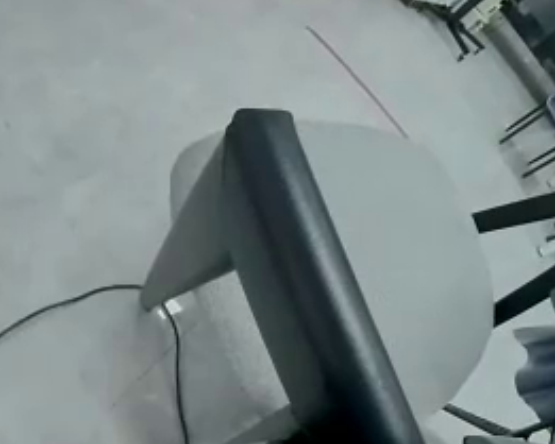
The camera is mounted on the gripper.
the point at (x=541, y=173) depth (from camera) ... 83.9 inches.
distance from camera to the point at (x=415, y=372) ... 11.4 inches.
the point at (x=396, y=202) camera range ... 15.0 inches.
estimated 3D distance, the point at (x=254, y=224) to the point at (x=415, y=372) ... 11.7 inches.
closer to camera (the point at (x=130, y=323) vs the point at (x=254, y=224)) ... The point at (x=254, y=224).
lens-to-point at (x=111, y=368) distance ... 23.2 inches.
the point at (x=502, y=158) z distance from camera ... 70.5 inches.
